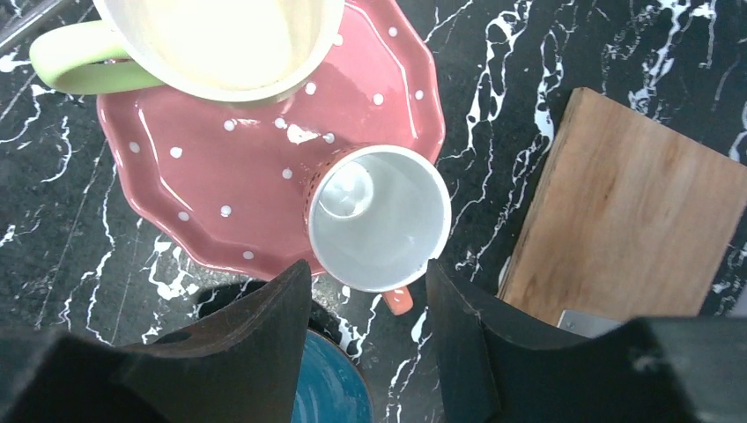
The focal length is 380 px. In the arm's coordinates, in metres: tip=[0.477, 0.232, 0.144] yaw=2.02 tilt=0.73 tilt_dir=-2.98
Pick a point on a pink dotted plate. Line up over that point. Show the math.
Pink dotted plate: pixel (202, 185)
Where the gripper would land: (321, 217)
Error right in the image ≈ -0.071 m
Error up in the image ≈ 0.021 m
Image right, in the arm's axes = (cos(yaw), sin(yaw)) = (cos(2.02), sin(2.02)) = (-0.434, 0.901)
Image up, in the arm's axes = (-sin(yaw), cos(yaw)) = (-0.901, -0.434)
Move = error right × image right + error up × image up = -0.071 × (-0.434, 0.901) + 0.021 × (-0.901, -0.434) = (0.012, -0.073) m
Goal = tip + move = (0.477, 0.232) + (0.012, -0.073) = (0.489, 0.159) m
Length of the move = √(0.012² + (-0.073)²) = 0.074 m
Already lined up (within 0.02 m)? 0.074 ≥ 0.02, so no
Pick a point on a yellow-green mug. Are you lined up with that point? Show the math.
Yellow-green mug: pixel (220, 44)
Where the gripper would land: (321, 217)
Error right in the image ≈ -0.045 m
Error up in the image ≈ 0.081 m
Image right, in the arm's axes = (cos(yaw), sin(yaw)) = (cos(2.02), sin(2.02)) = (-0.434, 0.901)
Image up, in the arm's axes = (-sin(yaw), cos(yaw)) = (-0.901, -0.434)
Move = error right × image right + error up × image up = -0.045 × (-0.434, 0.901) + 0.081 × (-0.901, -0.434) = (-0.053, -0.076) m
Goal = tip + move = (0.477, 0.232) + (-0.053, -0.076) = (0.424, 0.156) m
Length of the move = √((-0.053)² + (-0.076)²) = 0.093 m
Lined up (within 0.02 m)? 0.093 ≥ 0.02, so no
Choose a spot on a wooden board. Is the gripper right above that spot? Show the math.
Wooden board: pixel (634, 211)
Where the gripper would land: (321, 217)
Error right in the image ≈ 0.271 m
Error up in the image ≈ -0.012 m
Image right, in the arm's axes = (cos(yaw), sin(yaw)) = (cos(2.02), sin(2.02)) = (-0.434, 0.901)
Image up, in the arm's axes = (-sin(yaw), cos(yaw)) = (-0.901, -0.434)
Move = error right × image right + error up × image up = 0.271 × (-0.434, 0.901) + (-0.012) × (-0.901, -0.434) = (-0.107, 0.249) m
Goal = tip + move = (0.477, 0.232) + (-0.107, 0.249) = (0.370, 0.481) m
Length of the move = √((-0.107)² + 0.249²) = 0.271 m
Lined up (within 0.02 m)? 0.271 ≥ 0.02, so no
